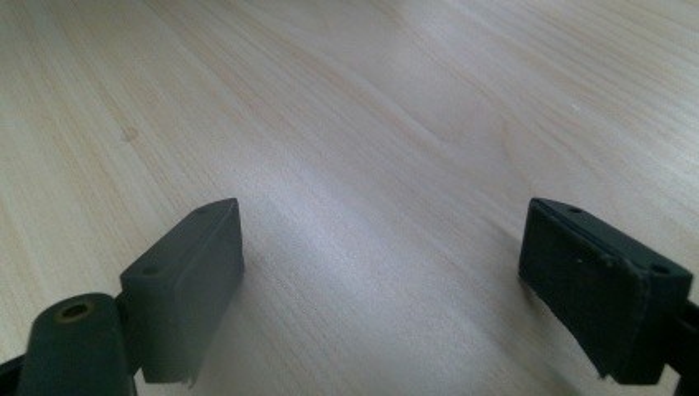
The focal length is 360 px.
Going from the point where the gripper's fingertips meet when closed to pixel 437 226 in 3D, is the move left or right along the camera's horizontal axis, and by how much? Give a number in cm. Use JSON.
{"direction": "right", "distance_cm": 1.8}

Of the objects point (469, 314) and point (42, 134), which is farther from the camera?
point (42, 134)

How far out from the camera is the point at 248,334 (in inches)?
3.75

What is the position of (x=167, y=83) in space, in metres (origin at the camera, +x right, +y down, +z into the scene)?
(-0.071, -0.045, 0.140)

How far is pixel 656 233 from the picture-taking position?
0.107 meters

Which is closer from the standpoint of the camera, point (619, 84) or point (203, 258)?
point (203, 258)

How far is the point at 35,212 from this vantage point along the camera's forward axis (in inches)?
4.49

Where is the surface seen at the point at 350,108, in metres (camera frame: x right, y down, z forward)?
(0.001, -0.033, 0.132)

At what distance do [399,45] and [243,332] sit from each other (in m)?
0.122

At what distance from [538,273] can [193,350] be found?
75 mm

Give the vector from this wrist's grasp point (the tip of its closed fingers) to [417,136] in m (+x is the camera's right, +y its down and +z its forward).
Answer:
(0.015, -0.028, 0.013)

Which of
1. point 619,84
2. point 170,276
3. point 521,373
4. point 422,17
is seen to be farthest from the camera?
point 422,17

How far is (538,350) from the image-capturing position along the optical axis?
0.092 meters

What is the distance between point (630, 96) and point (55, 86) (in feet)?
0.726

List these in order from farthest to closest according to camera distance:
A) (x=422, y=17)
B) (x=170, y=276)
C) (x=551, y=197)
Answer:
1. (x=422, y=17)
2. (x=551, y=197)
3. (x=170, y=276)

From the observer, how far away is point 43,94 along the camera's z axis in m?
0.139

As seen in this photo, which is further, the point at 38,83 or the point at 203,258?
the point at 38,83

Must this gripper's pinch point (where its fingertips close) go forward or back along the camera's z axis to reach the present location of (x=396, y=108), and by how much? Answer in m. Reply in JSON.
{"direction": "forward", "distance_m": 0.019}

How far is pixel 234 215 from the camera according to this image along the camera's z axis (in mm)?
89

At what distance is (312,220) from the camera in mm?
111

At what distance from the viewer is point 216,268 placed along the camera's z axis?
0.077 m

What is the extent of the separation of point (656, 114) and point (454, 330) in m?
0.111

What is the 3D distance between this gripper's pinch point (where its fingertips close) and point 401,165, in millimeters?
21

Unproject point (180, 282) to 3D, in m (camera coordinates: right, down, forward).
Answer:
(-0.029, 0.015, 0.062)

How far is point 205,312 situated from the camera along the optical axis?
71 millimetres

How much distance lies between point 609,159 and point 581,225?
69mm

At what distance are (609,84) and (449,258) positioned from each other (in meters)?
0.097
